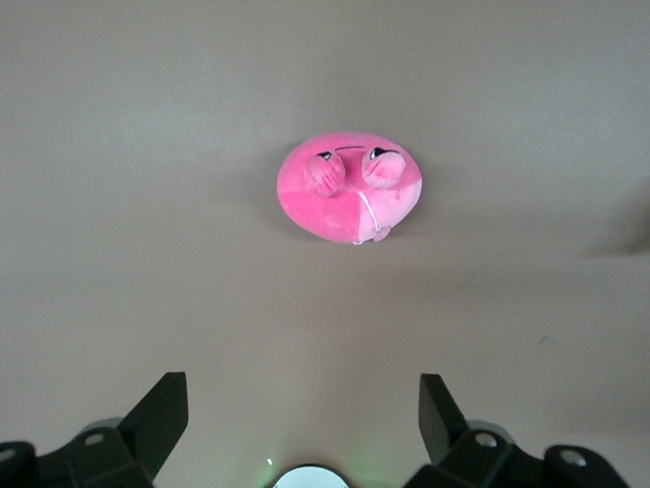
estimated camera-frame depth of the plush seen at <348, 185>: 18 inches
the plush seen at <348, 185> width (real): 7 inches
